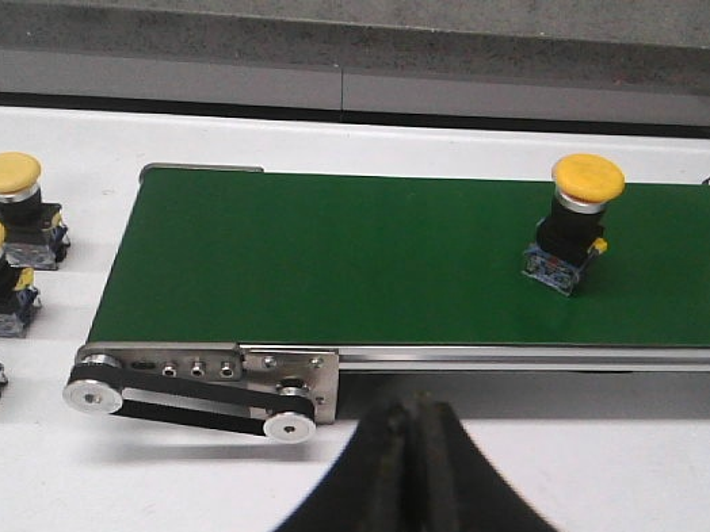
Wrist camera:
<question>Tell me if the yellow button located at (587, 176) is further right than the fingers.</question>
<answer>Yes</answer>
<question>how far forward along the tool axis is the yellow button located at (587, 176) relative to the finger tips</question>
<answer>26.4 centimetres forward.</answer>
